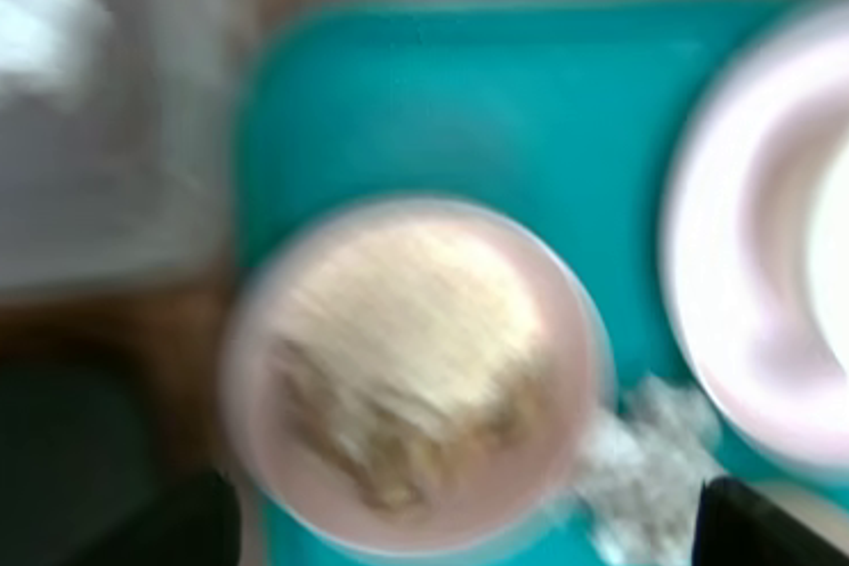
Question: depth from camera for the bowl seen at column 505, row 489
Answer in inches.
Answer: Looks like 10.3 inches.

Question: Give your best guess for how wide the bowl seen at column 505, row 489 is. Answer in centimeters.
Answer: Roughly 12.5 centimeters.

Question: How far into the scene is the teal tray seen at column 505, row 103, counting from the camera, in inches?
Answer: 11.0 inches, roughly.

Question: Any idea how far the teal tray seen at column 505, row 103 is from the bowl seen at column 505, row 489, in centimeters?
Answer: roughly 14.0 centimeters

